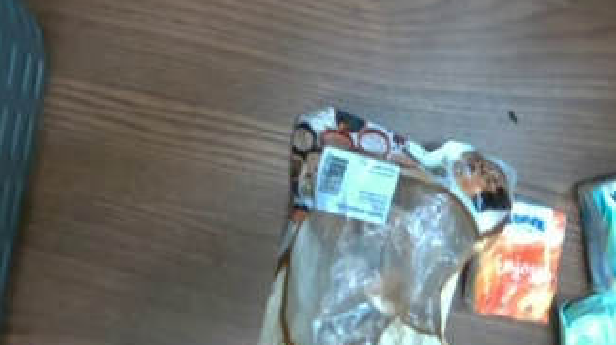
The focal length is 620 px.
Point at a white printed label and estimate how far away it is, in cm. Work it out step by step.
Location: (355, 183)
Edge pixels: (317, 176), (391, 194)
Size in pixels = √((391 − 317)² + (194 − 176)²) = 76 px
Actual size ≈ 4.7 cm
Distance = focal length × actual size ÷ size in pixels = 620 × 4.7 ÷ 76 = 38.3 cm
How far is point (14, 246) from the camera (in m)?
0.39
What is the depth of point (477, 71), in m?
0.42
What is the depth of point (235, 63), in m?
0.41
